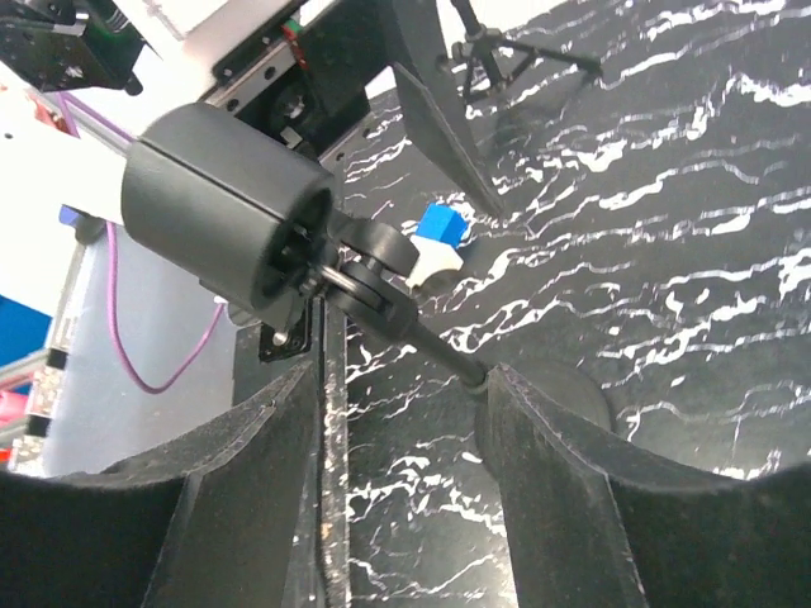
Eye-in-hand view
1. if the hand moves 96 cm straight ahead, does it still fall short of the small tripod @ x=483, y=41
no
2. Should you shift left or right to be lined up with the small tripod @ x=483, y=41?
right
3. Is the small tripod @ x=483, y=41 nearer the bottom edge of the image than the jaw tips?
no
